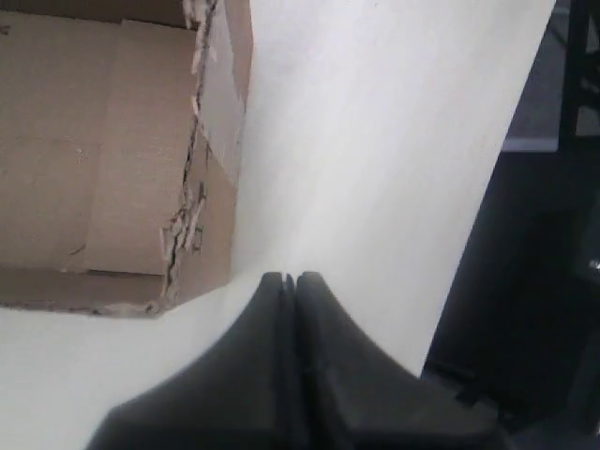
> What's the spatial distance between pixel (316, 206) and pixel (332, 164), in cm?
3.7 centimeters
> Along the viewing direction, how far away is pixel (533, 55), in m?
0.394 meters
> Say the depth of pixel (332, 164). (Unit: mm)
377 millimeters
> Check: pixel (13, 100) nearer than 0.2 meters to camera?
no
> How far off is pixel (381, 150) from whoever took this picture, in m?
0.379 meters
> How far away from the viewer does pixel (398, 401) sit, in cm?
6.2 centimeters
